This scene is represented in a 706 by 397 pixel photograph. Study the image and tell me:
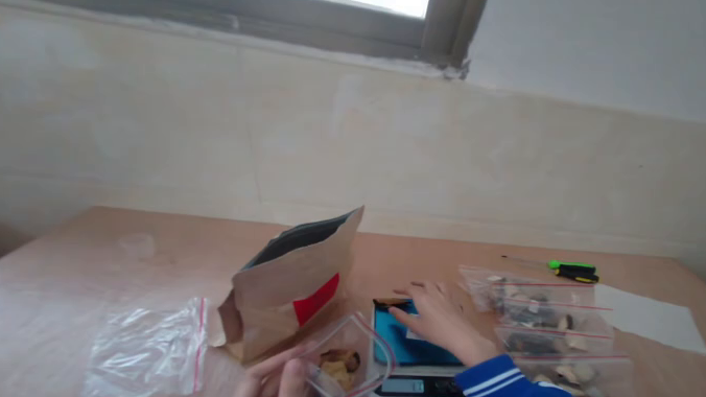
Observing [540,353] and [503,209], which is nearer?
[540,353]

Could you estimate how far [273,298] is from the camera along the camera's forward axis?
1.011 feet

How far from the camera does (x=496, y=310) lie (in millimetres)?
435

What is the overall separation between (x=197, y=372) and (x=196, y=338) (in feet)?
0.18

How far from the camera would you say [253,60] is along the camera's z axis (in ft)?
1.74

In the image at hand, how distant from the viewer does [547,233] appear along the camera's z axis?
0.65 m

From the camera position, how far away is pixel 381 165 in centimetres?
58.0

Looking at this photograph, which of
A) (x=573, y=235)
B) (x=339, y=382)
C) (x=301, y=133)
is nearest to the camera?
(x=339, y=382)

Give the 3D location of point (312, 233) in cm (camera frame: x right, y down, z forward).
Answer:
(-3.4, 4.2, 30.1)

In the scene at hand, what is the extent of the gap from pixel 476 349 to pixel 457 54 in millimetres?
505

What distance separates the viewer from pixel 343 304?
47.2 cm

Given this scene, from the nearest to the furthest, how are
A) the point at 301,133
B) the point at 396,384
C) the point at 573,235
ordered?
the point at 396,384 → the point at 301,133 → the point at 573,235

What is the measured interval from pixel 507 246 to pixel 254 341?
0.54 m

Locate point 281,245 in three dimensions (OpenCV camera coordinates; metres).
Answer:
(-0.057, 0.053, 0.285)

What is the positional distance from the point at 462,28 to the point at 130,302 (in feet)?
2.12

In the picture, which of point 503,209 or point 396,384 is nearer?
point 396,384

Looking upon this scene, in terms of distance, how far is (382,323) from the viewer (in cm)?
40.8

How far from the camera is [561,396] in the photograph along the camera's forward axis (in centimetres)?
23.0

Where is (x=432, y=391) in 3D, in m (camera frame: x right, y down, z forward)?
(0.086, 0.289, 0.327)

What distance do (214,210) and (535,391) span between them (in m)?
0.61

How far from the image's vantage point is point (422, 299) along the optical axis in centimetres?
36.3

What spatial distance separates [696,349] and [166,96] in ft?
3.05
